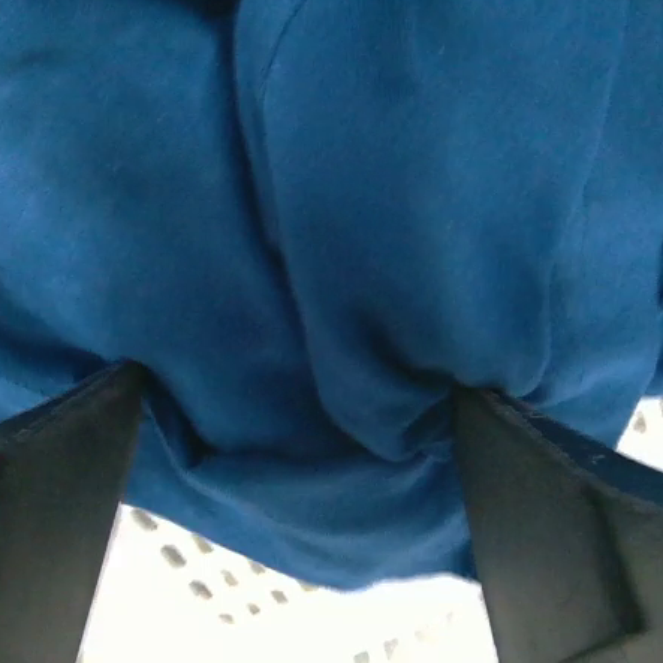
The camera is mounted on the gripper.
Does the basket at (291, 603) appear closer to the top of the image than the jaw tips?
No
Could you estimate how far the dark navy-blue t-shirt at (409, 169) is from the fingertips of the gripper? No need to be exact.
0.07 metres
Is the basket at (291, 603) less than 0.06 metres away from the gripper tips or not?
No
